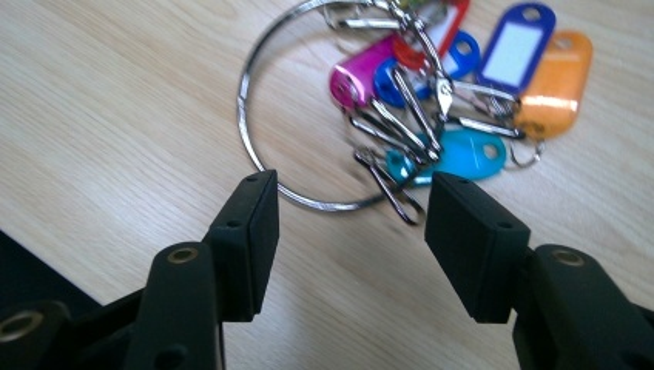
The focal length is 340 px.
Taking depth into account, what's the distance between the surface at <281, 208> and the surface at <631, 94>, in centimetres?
~15.3 cm
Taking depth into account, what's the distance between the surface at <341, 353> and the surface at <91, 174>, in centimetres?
~13.0 cm
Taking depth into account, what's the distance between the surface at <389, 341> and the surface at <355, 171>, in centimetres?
~6.8 cm
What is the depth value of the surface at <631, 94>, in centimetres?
~13.9 cm
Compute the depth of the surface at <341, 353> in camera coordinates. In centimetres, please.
~12.9 cm
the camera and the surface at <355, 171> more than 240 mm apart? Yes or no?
no
